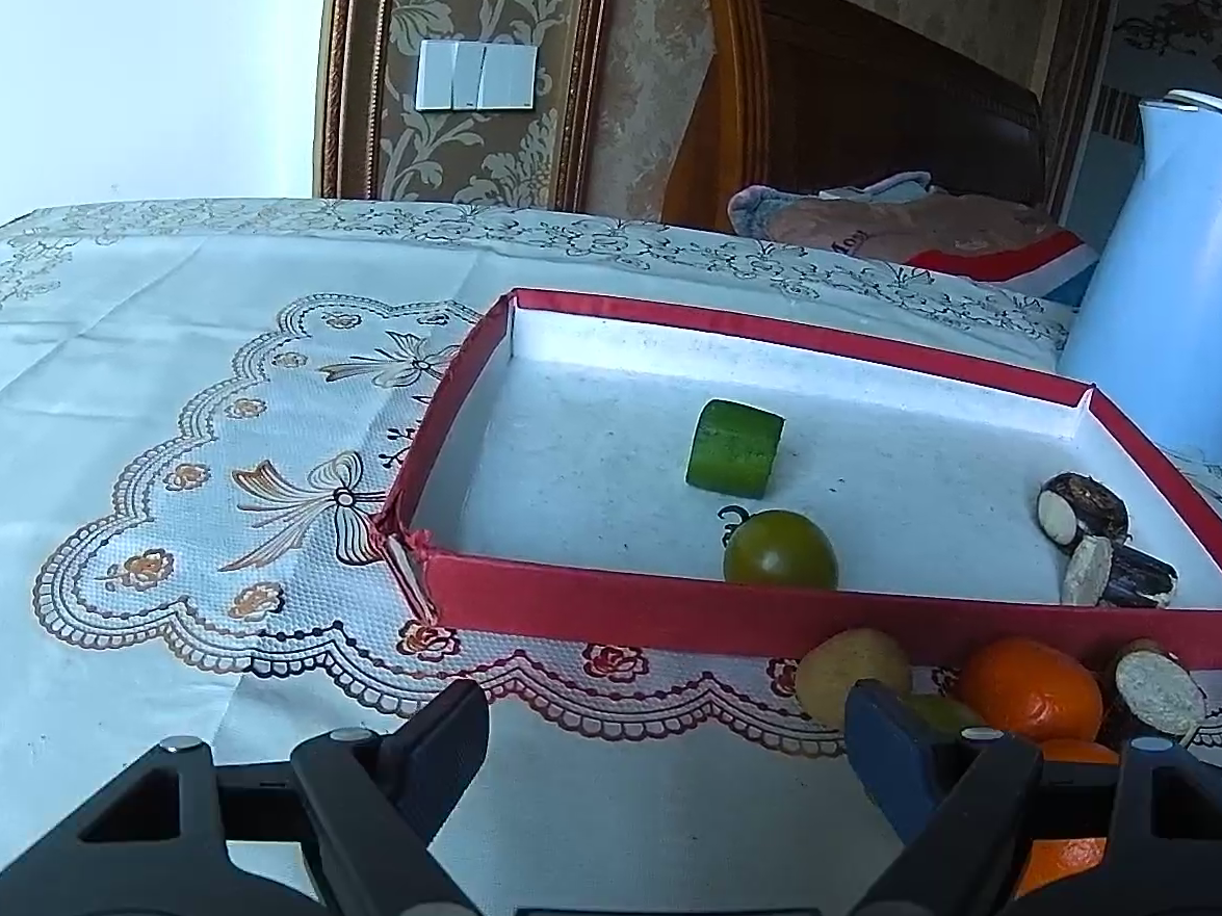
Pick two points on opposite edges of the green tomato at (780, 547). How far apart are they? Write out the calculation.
Real span ~ 3.1 cm
Edges: (725, 544), (832, 550)
Span in pixels = sqrt((832 - 725)**2 + (550 - 544)**2) = 107 px
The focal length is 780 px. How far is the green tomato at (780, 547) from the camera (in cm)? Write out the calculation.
Distance = focal length * real span / span in pixels = 780 * 3.1 / 107 = 22.6 cm
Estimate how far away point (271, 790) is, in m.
0.085
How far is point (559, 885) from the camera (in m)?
0.155
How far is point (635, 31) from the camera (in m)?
1.054
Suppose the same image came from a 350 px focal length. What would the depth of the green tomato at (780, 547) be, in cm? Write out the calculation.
Distance = focal length * real span / span in pixels = 350 * 3.1 / 107 = 10.1 cm
